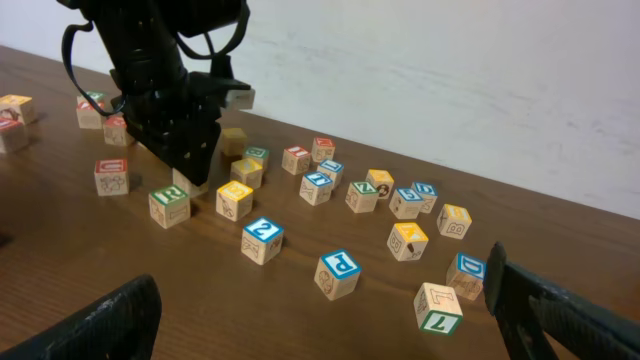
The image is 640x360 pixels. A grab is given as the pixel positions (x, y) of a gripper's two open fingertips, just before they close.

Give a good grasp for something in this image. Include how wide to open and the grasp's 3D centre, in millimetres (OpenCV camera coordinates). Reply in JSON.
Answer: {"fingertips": [[217, 224], [255, 194]], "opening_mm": 72, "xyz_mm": [-91, 35, 375]}

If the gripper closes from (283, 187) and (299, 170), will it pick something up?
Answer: No

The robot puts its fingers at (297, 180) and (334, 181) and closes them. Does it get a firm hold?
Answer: No

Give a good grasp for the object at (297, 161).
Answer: [[275, 161], [315, 168]]

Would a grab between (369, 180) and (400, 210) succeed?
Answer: No

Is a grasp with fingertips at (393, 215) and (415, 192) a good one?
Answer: Yes

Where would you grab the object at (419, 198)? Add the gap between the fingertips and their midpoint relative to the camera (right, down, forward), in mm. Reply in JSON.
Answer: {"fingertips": [[391, 213], [437, 205]], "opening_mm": 85, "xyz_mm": [136, 42, 447]}

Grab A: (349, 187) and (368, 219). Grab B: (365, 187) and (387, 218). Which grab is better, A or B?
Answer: A

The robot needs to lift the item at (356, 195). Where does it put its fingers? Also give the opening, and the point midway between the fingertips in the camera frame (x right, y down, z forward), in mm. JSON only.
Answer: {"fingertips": [[338, 194], [382, 208]], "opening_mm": 61, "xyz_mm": [59, 31, 436]}

